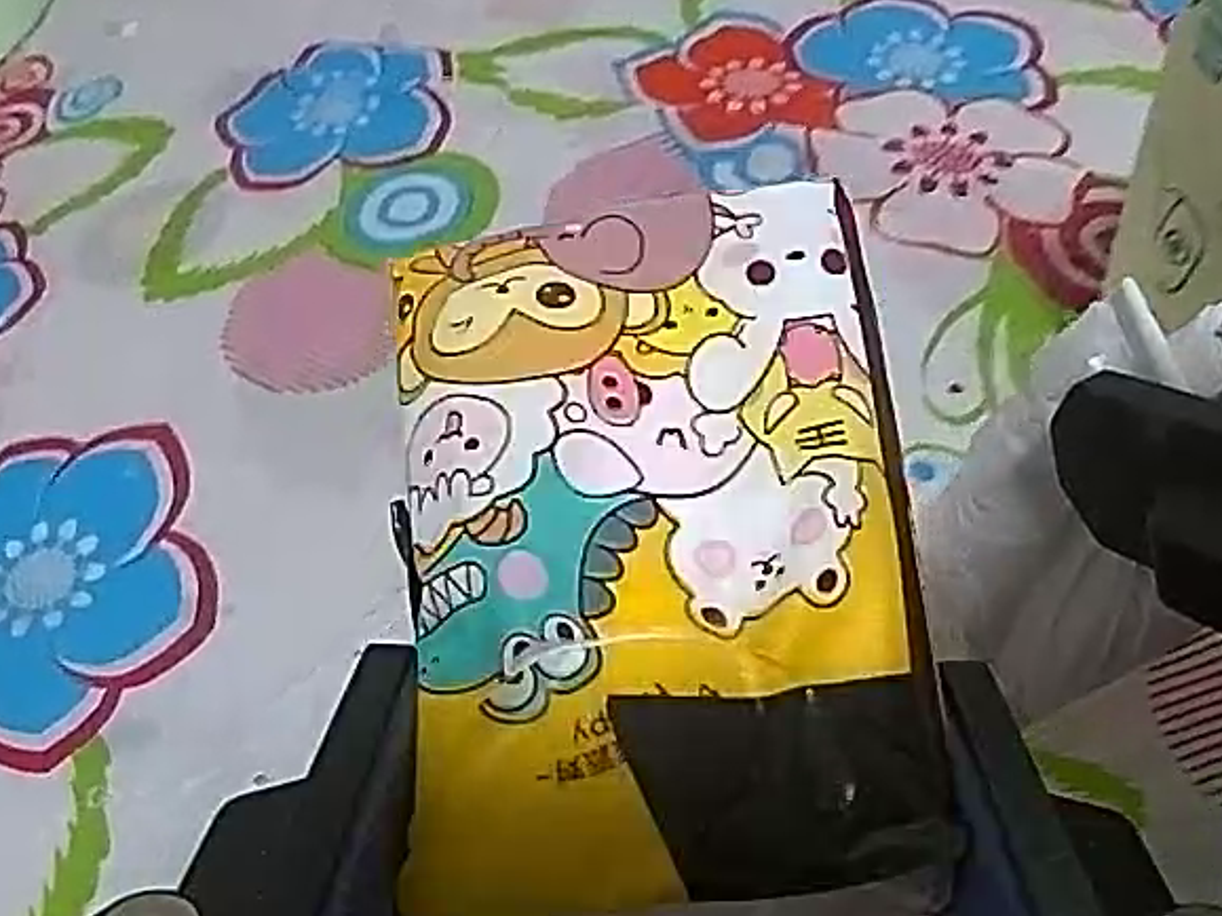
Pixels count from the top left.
Teleop here, how wide is the tissue pack so I can set the jaws in m?
Answer: 0.044 m
which one is more distant the floral table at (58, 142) or the tissue pack
Answer: The floral table
How far is the tissue pack at (651, 522) away from the floral table in m?
Answer: 0.359 m
